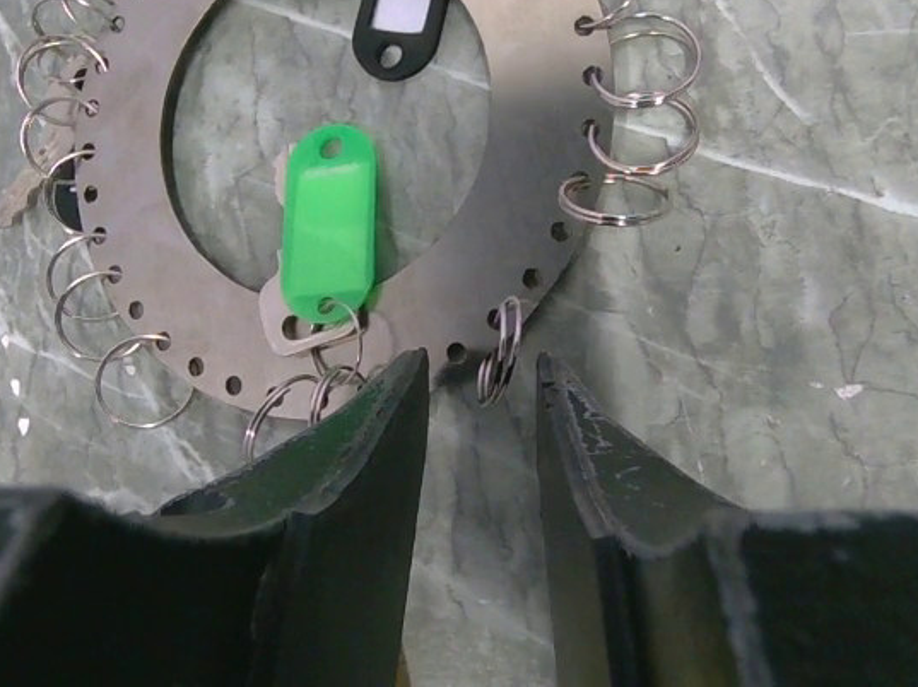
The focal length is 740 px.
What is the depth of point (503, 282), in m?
0.159
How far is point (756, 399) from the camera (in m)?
0.143
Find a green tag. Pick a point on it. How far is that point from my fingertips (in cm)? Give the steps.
Where the fingertips would meet: pixel (480, 368), depth: about 14.9 cm
Green tag: pixel (329, 226), depth: about 16.7 cm
Forward = object depth - fingertip depth = 16.7 - 14.9 = 1.8 cm
Right of the fingertips: about -3.5 cm
Down from the fingertips: about -3.0 cm
Distance = sqrt(forward^2 + right^2 + down^2) = sqrt(1.8^2 + (-3.5)^2 + (-3.0)^2) = 4.9 cm
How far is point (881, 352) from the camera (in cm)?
13.8
